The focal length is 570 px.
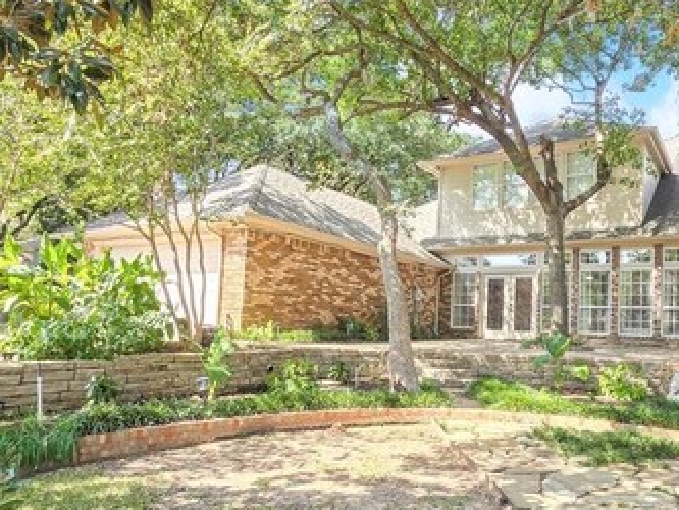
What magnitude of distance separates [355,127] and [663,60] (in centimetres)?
1336

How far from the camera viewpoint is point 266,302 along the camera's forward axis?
1354 cm

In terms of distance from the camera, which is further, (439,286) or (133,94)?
(439,286)

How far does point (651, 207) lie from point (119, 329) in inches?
534

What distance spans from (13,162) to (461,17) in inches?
254

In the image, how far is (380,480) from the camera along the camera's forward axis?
5.00m

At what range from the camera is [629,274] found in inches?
565

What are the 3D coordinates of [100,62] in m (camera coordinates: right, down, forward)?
(-1.03, -0.83, 2.80)

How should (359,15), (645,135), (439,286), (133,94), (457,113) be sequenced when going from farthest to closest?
(439,286) → (645,135) → (457,113) → (359,15) → (133,94)

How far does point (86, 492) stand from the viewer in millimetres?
4720

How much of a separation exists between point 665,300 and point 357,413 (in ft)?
33.4

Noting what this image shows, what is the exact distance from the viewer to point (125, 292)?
8.23 m

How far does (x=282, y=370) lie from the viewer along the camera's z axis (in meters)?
8.62

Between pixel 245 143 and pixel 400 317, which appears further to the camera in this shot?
pixel 245 143

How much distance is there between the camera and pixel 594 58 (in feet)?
38.2

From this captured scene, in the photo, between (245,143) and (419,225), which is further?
(419,225)

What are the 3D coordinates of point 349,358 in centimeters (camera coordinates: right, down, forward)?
(22, 173, 941)

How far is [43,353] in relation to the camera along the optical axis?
711 centimetres

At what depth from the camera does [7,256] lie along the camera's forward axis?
8.07 metres

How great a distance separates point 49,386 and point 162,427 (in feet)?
4.22

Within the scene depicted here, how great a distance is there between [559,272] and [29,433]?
1047 cm

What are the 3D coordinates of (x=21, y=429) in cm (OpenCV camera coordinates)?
(-284, 162, 555)

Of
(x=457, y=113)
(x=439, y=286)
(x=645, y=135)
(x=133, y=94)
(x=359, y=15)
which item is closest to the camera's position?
(x=133, y=94)
